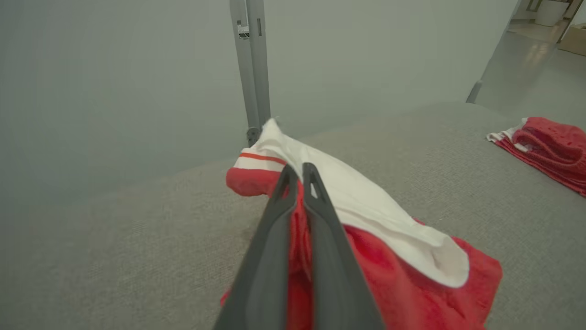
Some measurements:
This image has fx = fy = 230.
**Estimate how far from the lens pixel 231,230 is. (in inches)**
approximately 8.4 in

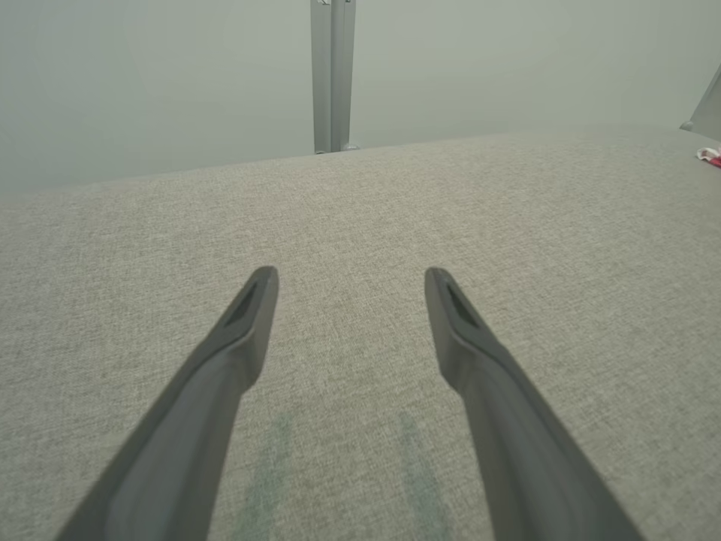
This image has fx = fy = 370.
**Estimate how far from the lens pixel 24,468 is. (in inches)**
approximately 4.5 in

